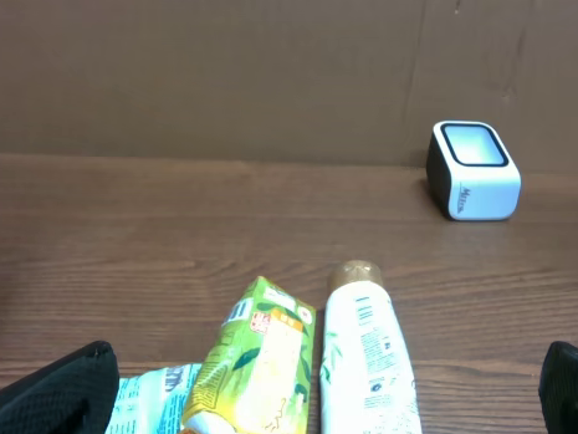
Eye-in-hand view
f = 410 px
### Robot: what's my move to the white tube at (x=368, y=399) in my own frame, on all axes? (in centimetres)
right: 2.8 / down: 12.4 / forward: 9.4

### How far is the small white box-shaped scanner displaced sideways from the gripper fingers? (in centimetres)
right: 17.8

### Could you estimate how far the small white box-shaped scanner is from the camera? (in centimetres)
47.9

